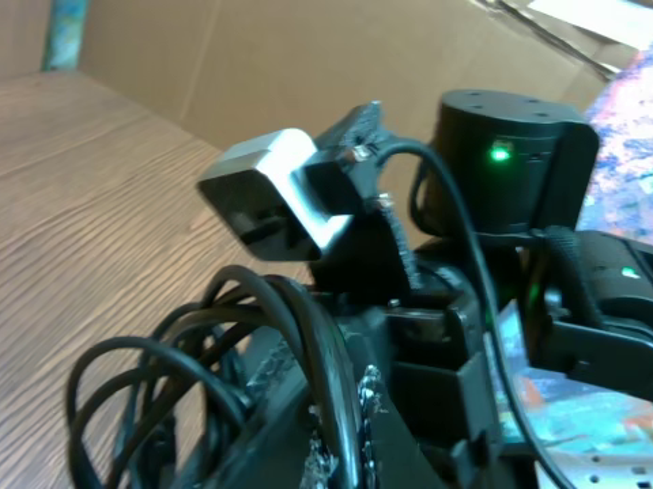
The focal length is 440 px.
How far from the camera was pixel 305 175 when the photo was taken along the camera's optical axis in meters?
0.139

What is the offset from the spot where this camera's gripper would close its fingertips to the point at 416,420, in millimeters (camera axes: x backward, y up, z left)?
(-62, -30, -27)

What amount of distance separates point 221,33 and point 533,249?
27.85 inches

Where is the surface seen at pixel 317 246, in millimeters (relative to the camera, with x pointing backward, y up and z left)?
(-144, -1, 3)

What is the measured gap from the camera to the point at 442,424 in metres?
0.153

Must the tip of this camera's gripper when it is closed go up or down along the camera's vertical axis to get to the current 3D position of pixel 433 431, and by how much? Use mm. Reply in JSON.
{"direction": "down", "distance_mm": 33}

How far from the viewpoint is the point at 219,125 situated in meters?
0.823

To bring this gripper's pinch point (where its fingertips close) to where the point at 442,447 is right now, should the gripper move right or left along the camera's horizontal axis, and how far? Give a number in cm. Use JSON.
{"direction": "right", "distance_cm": 3.5}

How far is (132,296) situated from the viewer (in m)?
0.504

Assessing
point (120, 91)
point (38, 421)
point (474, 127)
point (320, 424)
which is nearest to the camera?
point (320, 424)

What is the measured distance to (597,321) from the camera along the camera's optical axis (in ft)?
0.603

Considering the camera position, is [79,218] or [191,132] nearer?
[79,218]

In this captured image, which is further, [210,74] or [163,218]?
[210,74]

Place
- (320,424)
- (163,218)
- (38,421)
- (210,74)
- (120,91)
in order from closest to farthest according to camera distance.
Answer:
(320,424) → (38,421) → (163,218) → (210,74) → (120,91)

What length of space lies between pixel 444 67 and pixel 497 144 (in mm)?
569

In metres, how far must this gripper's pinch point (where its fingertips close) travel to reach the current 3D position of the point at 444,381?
0.064

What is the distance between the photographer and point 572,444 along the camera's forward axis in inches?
38.50

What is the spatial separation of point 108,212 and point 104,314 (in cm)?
17.1

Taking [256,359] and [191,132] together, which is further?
[191,132]

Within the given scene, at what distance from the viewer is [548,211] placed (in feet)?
0.637

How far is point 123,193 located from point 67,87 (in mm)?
293

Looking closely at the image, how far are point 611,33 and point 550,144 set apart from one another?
59.1cm

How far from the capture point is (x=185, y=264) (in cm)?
57.7

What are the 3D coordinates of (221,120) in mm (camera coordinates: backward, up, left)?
(-819, 227, 190)

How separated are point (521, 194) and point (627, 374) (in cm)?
9.4

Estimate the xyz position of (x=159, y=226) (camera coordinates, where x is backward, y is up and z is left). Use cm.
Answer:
(-61.3, 2.5, 22.4)

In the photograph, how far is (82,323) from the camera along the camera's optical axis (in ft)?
1.483
